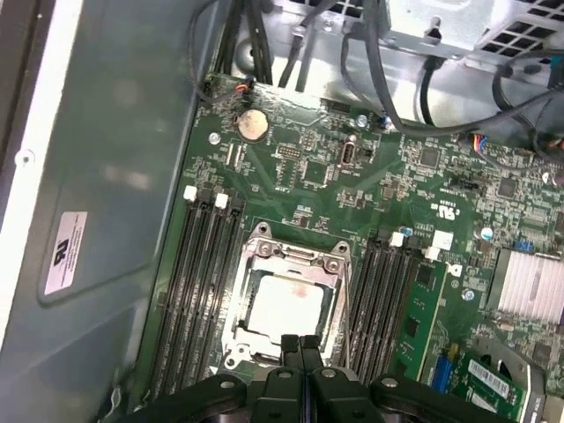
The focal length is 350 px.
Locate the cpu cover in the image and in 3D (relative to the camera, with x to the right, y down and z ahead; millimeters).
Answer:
[295,256], at (10, 27, 232)

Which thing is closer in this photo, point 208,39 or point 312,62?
point 208,39

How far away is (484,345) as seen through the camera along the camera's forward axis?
8.23 inches

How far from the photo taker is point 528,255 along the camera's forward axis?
0.765ft

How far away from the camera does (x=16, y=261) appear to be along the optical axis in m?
0.089

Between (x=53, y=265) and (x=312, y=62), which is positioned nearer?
(x=53, y=265)

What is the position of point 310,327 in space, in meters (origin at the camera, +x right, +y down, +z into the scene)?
(0.020, 0.074, 0.231)

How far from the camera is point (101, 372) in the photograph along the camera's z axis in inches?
7.68

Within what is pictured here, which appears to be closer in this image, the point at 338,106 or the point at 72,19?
the point at 72,19

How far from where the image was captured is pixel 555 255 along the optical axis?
241 millimetres

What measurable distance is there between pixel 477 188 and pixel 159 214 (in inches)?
8.30

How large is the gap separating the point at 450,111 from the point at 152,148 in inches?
8.15

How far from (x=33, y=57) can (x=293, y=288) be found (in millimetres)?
182

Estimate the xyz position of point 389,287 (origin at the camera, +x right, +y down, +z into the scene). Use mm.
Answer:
(74, 49, 236)

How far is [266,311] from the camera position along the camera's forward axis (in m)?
0.230

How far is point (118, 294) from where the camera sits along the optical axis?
18.7 cm

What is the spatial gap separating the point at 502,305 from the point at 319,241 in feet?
0.422

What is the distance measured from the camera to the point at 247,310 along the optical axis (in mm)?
236
